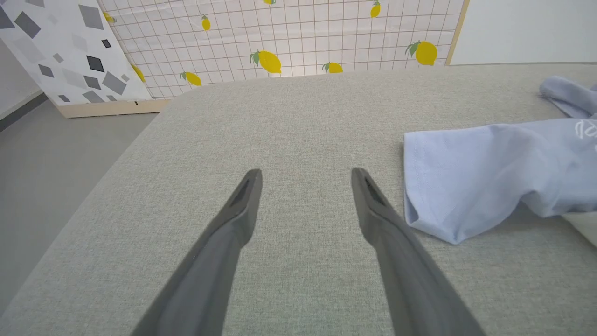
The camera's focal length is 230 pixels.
In this image, the depth of the spot at (459,246) is roughly 164 mm.
Relative to the camera, the spot at (239,239) sits at a depth of 78 mm.
From the lens, the spot at (195,21) is about 796 mm away.
Along the camera's viewing axis, the spot at (481,69) is 366 mm out.
The distance from the spot at (239,239) to the spot at (195,21) is 950 mm.
From where the picture was taken, the spot at (535,291) is about 140 mm away.
